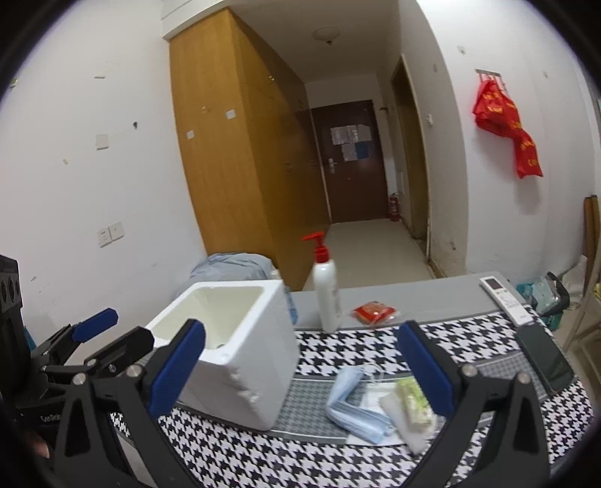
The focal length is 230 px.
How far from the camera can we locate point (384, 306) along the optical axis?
440mm

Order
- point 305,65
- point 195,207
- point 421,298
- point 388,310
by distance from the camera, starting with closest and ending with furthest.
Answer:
1. point 388,310
2. point 421,298
3. point 195,207
4. point 305,65

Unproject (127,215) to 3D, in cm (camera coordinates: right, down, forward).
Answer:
(-98.9, -22.6, 102.4)

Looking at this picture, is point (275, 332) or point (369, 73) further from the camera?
point (369, 73)

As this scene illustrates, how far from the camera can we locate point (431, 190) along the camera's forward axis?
5.642 feet

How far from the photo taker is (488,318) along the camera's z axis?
1.109 feet

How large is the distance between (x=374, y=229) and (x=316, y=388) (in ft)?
10.45

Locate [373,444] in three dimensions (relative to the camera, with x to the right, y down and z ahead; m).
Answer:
(0.091, 0.237, 0.205)

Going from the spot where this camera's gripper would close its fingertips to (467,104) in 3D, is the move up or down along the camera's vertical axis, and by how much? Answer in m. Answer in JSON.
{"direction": "up", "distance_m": 0.862}

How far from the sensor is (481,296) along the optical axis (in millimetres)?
403

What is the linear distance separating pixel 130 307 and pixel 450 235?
2.11 m

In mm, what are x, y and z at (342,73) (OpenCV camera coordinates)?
(665, -2928, 2802)

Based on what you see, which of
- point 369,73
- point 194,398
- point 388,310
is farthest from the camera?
point 369,73

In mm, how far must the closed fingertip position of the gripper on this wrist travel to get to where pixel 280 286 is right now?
208

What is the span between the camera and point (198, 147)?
1390 millimetres

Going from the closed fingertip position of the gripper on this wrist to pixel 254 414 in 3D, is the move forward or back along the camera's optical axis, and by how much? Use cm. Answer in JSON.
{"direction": "forward", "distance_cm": 10.4}

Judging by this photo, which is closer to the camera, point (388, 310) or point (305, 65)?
point (388, 310)

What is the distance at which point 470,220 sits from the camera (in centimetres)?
105.8

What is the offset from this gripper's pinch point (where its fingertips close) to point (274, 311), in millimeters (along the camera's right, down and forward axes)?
(-38, 40, 176)

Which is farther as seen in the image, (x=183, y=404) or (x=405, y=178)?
(x=405, y=178)

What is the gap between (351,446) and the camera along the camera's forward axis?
213 mm

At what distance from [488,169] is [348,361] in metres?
1.31

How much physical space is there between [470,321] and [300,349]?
346 millimetres

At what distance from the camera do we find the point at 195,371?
21.9 cm

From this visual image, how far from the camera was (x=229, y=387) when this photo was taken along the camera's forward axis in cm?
21.5

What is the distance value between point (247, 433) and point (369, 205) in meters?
3.83

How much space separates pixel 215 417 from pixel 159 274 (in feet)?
4.01
